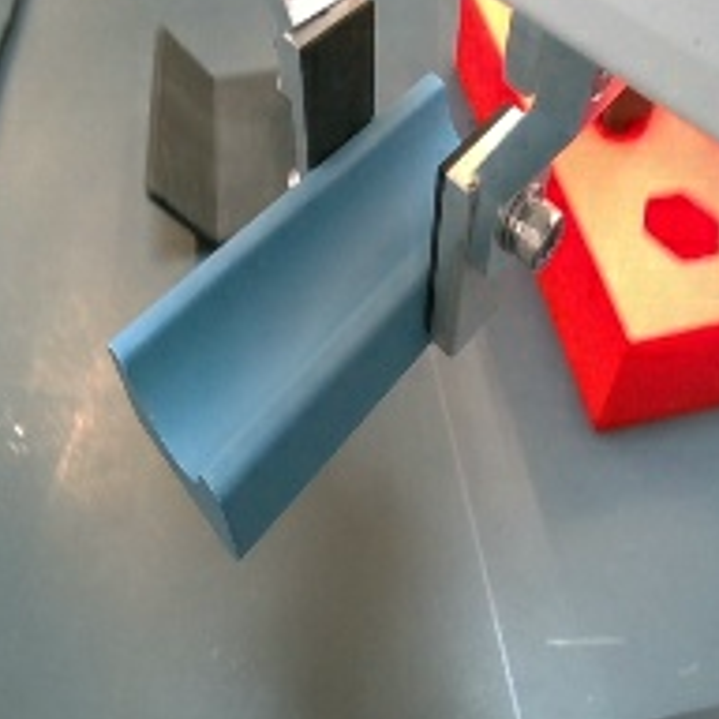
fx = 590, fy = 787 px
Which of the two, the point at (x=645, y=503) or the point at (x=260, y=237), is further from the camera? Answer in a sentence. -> The farther one is the point at (x=645, y=503).
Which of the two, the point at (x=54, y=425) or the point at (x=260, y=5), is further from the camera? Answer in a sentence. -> The farther one is the point at (x=260, y=5).
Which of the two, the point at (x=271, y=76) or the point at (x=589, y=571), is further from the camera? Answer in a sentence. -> The farther one is the point at (x=271, y=76).
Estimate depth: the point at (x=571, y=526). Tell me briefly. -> 23.8 centimeters, roughly.
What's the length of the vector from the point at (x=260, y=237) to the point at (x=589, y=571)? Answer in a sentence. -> My estimate is 17.1 centimeters.
